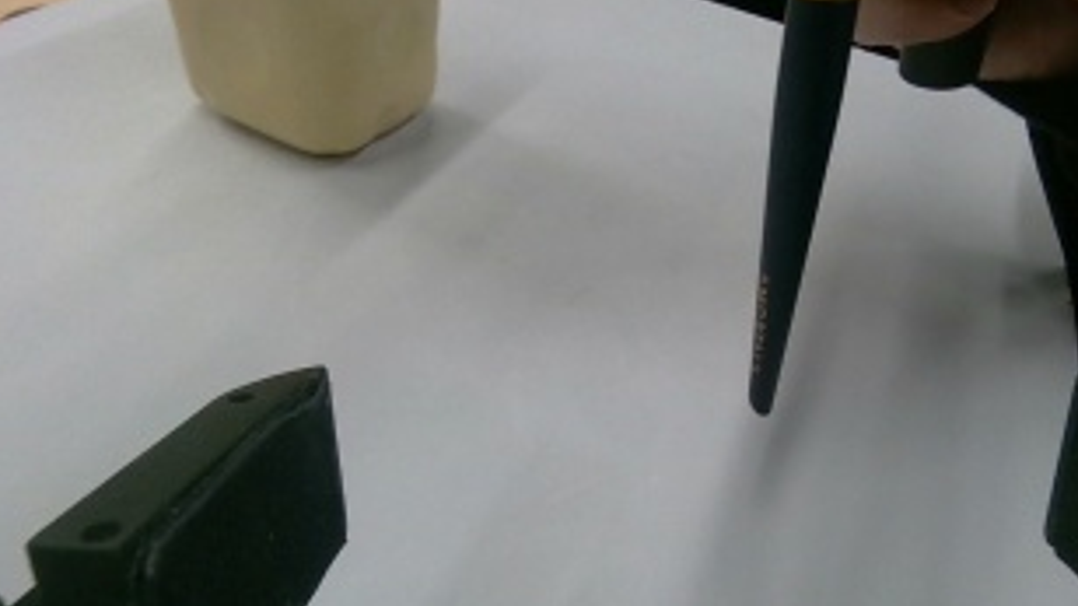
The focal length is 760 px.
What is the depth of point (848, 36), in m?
0.138
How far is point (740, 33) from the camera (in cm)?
46.5
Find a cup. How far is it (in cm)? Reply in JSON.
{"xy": [306, 54], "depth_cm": 27.8}
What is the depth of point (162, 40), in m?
0.350
